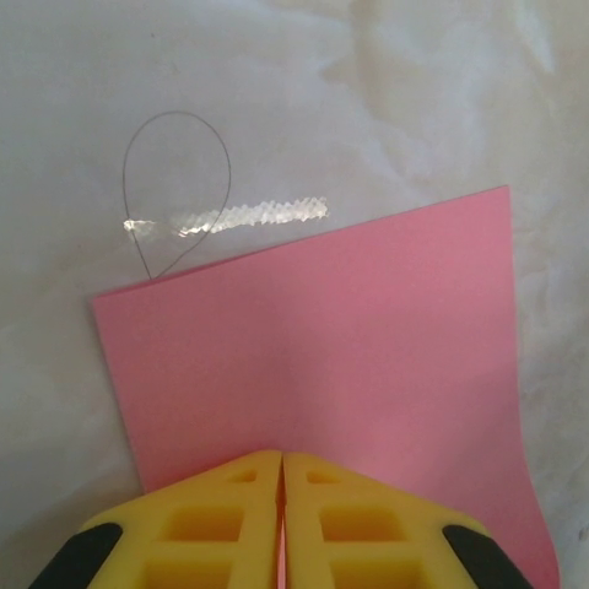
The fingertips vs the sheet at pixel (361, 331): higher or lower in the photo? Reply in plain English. In the photo, the fingertips appear lower than the sheet at pixel (361, 331).
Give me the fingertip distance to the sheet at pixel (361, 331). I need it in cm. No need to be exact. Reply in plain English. The sheet at pixel (361, 331) is located 3 cm from the end effector's fingertips.
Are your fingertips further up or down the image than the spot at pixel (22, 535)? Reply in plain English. The fingertips are further up in the image.
